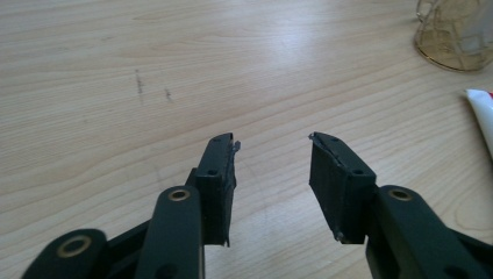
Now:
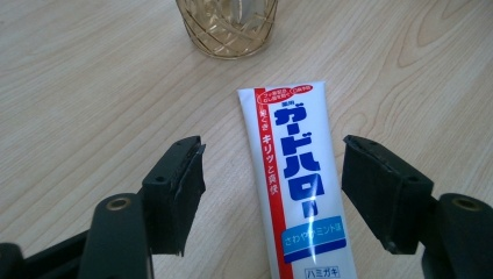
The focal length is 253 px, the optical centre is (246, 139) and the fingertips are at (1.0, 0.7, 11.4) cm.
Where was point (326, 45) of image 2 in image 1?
out of view
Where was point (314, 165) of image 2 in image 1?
out of view
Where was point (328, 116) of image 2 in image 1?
out of view
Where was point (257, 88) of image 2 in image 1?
[489, 92]
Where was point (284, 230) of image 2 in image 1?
out of view
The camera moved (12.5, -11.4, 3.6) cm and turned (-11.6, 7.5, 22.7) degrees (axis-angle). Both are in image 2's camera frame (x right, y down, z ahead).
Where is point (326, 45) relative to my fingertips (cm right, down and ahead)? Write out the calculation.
Match in image 1: out of view, so can't triangulate
Depth ~ 20.1 cm
Right of the camera = (x - centre x) * depth / focal length = (326 - 246) * 20.1 / 253 = 6.4 cm
Down from the camera = (y - centre y) * depth / focal length = (45 - 139) * 20.1 / 253 = -7.5 cm
From the fingertips = (right, down, depth) - fingertips = (6.4, -7.5, 20.1) - (1.0, 0.7, 11.4) = (5.4, -8.2, 8.7) cm
Between the fingers? no
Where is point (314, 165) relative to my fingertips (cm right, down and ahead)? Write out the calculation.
Match in image 1: out of view, so can't triangulate
Depth ~ 13.5 cm
Right of the camera = (x - centre x) * depth / focal length = (314 - 246) * 13.5 / 253 = 3.6 cm
Down from the camera = (y - centre y) * depth / focal length = (165 - 139) * 13.5 / 253 = 1.4 cm
From the fingertips = (right, down, depth) - fingertips = (3.6, 1.4, 13.5) - (1.0, 0.7, 11.4) = (2.6, 0.7, 2.1) cm
Between the fingers? no
